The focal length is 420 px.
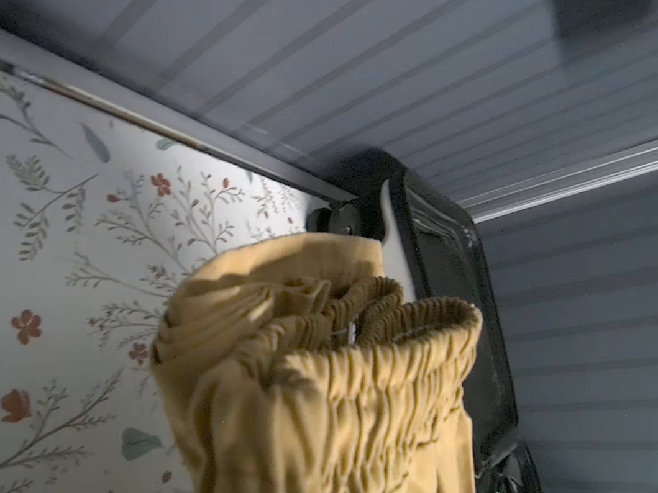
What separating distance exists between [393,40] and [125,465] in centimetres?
36.2

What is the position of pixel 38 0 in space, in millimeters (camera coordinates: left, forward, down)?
(186, 247, -148)

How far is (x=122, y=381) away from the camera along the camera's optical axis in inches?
9.70

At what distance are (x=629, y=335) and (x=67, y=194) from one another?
0.815m

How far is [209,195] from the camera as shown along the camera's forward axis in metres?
0.364

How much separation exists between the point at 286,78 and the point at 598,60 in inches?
12.29

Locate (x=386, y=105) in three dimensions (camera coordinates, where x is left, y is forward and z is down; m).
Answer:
(-0.055, 0.467, -0.138)

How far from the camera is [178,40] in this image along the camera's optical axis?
308 mm

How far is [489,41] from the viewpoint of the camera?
1.328ft

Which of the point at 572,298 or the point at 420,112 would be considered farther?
the point at 572,298

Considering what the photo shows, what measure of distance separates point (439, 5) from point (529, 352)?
628 millimetres

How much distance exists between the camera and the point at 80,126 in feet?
0.872

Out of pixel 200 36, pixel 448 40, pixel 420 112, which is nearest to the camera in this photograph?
pixel 200 36

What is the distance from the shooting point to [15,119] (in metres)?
0.227

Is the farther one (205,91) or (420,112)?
(420,112)

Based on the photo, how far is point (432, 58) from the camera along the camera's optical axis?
0.408 metres

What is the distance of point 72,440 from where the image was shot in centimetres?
21.1

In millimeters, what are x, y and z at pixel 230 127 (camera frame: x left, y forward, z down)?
(106, 433, -116)

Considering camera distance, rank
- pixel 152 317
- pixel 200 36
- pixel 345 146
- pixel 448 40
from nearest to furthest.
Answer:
pixel 152 317
pixel 200 36
pixel 448 40
pixel 345 146

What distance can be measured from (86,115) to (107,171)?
39 mm

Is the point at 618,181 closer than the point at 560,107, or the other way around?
the point at 560,107

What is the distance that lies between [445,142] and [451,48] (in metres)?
0.195

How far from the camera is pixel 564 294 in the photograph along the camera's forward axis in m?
0.789
